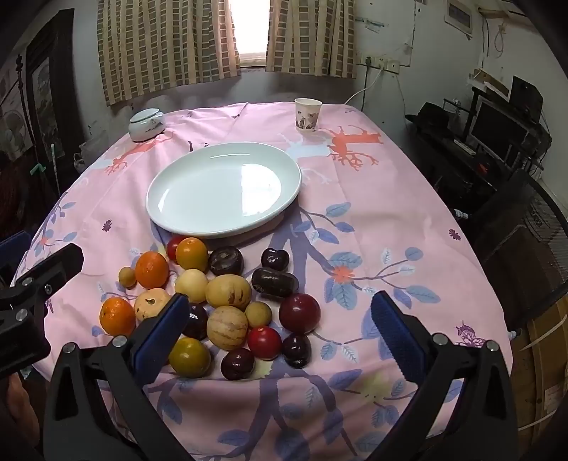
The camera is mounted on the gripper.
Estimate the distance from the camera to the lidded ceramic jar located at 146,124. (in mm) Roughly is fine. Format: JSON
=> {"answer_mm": 534}
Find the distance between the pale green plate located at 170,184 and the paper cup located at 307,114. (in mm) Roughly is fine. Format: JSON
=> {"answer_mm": 371}
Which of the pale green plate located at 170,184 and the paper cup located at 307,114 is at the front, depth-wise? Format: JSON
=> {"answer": "pale green plate"}
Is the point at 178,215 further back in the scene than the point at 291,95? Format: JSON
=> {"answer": false}
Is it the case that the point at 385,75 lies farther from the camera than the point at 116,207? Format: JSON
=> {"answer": true}
